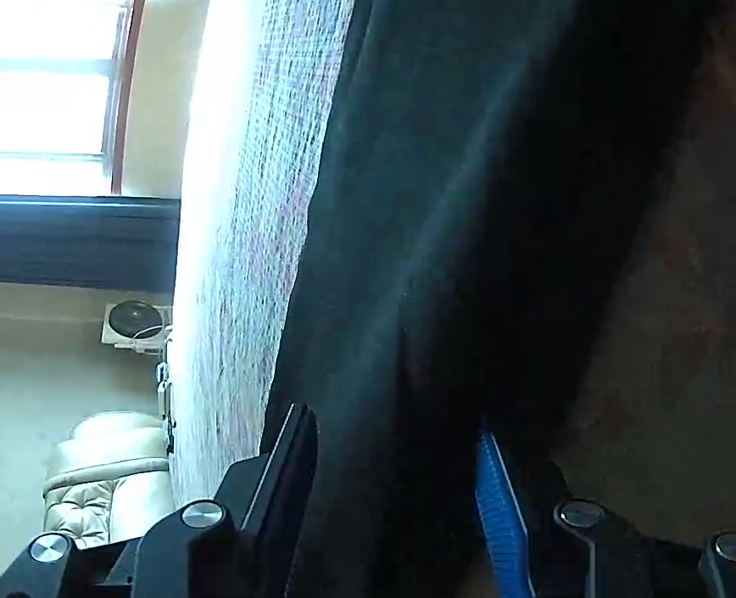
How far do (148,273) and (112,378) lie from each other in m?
0.646

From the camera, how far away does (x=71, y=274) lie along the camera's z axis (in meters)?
2.746

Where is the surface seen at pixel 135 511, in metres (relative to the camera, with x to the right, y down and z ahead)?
(-0.874, 0.795, 1.723)

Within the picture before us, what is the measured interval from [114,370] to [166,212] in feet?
3.012

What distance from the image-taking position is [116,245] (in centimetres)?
275.3

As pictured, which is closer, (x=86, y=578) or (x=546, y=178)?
(x=86, y=578)

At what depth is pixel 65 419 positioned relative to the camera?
7.570 ft

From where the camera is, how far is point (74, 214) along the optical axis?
102.24 inches

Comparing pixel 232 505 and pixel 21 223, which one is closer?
pixel 232 505

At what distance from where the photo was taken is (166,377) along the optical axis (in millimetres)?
2253

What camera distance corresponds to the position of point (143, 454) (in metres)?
1.949

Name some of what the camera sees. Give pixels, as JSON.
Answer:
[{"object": "bright window", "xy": [1, 75]}]

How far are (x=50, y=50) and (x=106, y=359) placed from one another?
1.779 metres

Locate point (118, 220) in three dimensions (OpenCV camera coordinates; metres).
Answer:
(-1.397, -0.430, 2.694)

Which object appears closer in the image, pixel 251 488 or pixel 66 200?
pixel 251 488

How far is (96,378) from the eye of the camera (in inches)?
101.77

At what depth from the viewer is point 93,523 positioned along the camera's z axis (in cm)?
166.1

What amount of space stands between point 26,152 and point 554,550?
3.327 metres
